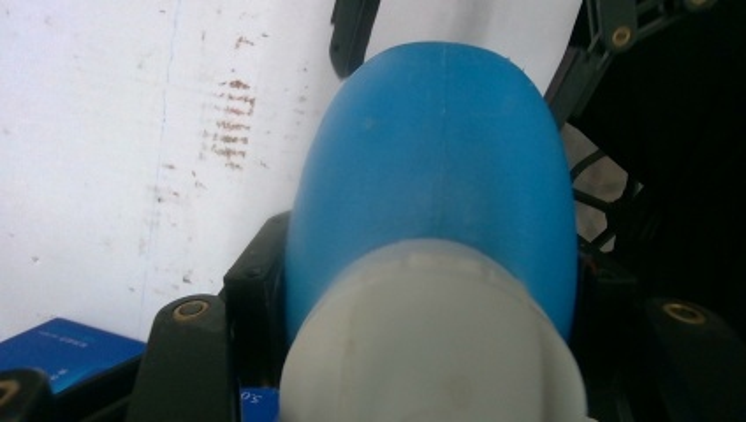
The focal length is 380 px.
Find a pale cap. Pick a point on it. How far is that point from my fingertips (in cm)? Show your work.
Where the fingertips would meet: at (405, 237), depth ≈ 11.4 cm
Pale cap: at (431, 343), depth ≈ 5.7 cm
Forward = object depth − fingertip depth = 5.7 − 11.4 = -5.7 cm
Right of the fingertips ≈ -0.1 cm
Down from the fingertips ≈ 1.2 cm
Straight-line distance = √(forward² + right² + down²) = √((-5.7)² + (-0.1)² + 1.2²) = 5.8 cm
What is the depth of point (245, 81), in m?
0.32
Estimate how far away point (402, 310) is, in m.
0.06
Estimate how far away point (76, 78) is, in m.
0.33
